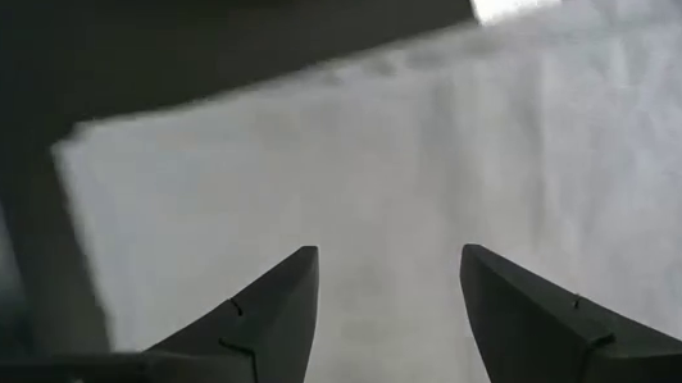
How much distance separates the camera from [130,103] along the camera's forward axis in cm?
14.1

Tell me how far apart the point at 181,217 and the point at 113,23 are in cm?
6.7

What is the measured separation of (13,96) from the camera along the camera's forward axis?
5.76 inches

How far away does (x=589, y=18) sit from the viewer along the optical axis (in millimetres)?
119

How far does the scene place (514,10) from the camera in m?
0.122

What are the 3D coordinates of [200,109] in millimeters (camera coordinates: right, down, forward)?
(-45, -27, 138)

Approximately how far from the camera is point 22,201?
149 mm

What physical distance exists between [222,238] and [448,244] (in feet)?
0.239

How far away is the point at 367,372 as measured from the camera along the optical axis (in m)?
0.135

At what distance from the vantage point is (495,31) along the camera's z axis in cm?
12.3

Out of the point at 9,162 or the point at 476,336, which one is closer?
the point at 476,336

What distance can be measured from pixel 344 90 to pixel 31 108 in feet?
0.352

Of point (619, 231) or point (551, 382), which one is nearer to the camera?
point (551, 382)

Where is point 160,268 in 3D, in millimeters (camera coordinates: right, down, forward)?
(-61, 26, 143)

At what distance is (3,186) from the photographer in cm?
14.9

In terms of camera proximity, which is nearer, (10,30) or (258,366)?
(258,366)

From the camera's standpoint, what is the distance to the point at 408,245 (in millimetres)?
129

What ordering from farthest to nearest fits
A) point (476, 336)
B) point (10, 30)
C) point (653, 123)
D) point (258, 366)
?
1. point (10, 30)
2. point (653, 123)
3. point (476, 336)
4. point (258, 366)

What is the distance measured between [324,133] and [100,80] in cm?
7.8

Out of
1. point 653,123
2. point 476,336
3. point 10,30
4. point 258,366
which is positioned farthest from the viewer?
point 10,30

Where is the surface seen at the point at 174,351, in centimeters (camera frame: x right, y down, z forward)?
(-2.2, 2.2, 5.7)

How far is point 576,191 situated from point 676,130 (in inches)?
1.33
